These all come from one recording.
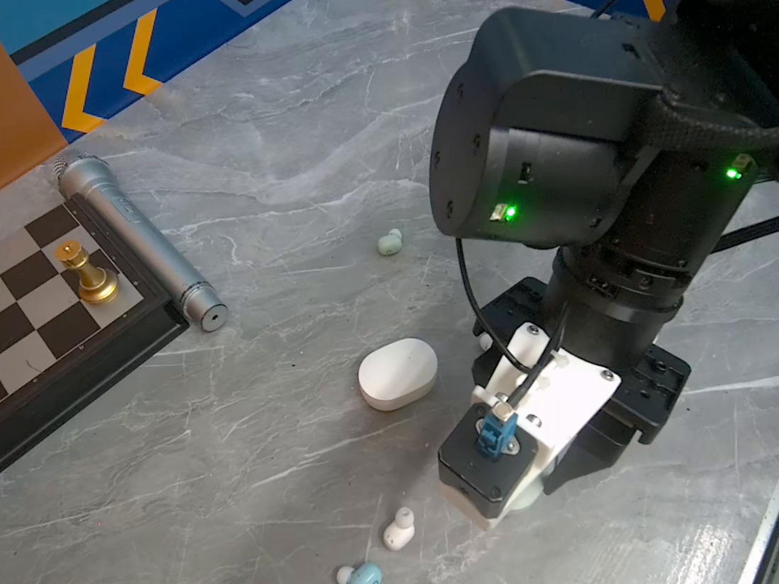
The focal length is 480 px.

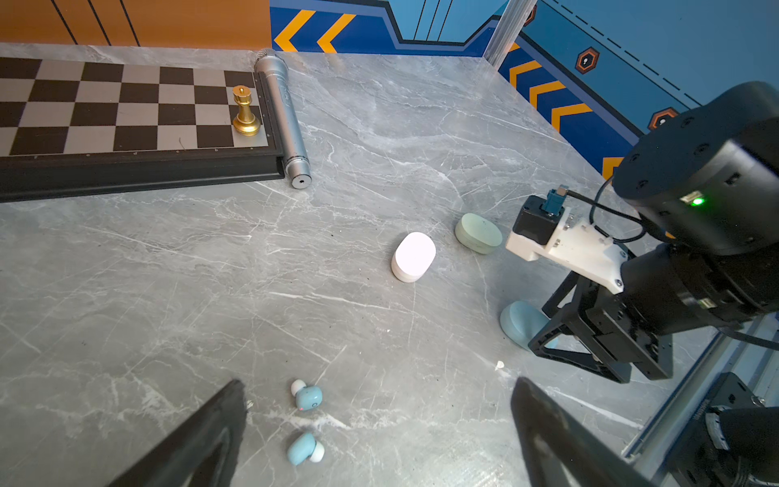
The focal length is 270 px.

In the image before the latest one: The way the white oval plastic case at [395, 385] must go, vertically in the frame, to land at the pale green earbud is up.
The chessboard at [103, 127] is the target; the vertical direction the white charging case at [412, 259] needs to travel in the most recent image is up.
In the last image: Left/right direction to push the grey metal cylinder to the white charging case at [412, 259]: right.
